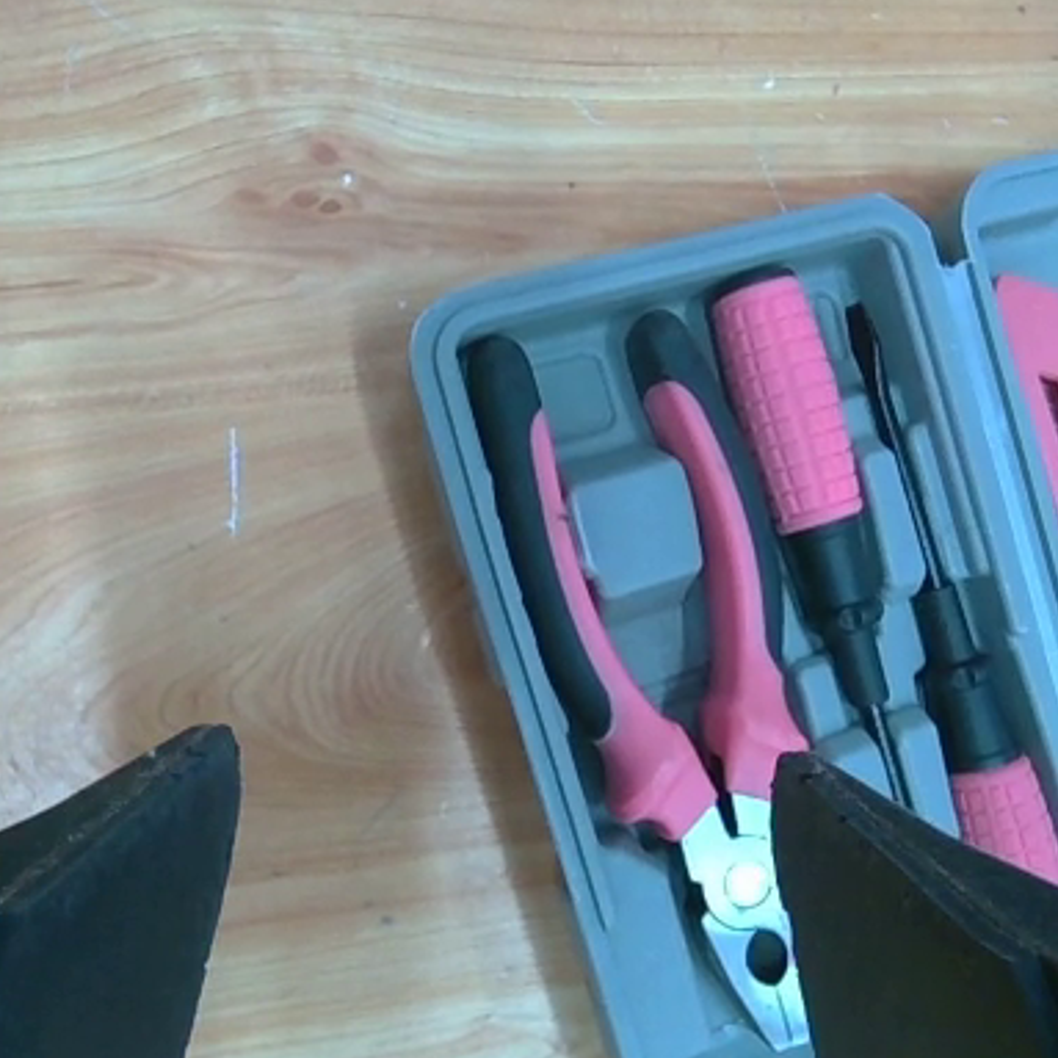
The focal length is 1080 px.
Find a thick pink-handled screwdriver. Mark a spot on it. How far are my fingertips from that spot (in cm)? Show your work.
Where the fingertips would meet: at (500, 769), depth ≈ 14.9 cm
Thick pink-handled screwdriver: at (769, 335), depth ≈ 22.9 cm
Ahead = object depth - fingertip depth = 22.9 - 14.9 = 8.0 cm
Right of the fingertips ≈ 5.7 cm
Down from the fingertips ≈ -8.2 cm
Total distance = √(ahead² + right² + down²) = √(8.0² + 5.7² + (-8.2)²) = 12.8 cm
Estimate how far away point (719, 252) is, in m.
0.225
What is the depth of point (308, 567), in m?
0.228
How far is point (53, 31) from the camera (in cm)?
21.7
